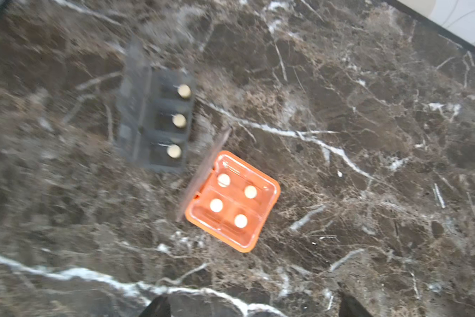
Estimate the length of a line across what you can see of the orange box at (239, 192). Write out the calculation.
Physical size ≈ 7.4 cm
Opposite edges: (199, 168), (270, 211)
Size in the image = √((270 − 199)² + (211 − 168)²) = 83 px
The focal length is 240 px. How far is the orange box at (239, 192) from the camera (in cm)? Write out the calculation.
Depth = focal length × physical size ÷ size in the image = 240 × 7.4 ÷ 83 = 21.4 cm
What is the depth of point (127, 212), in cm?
21.3
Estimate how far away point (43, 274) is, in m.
0.20
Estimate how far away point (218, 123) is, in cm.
23.9
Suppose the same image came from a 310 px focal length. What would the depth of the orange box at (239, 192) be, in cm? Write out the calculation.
Depth = focal length × physical size ÷ size in the image = 310 × 7.4 ÷ 83 = 27.6 cm
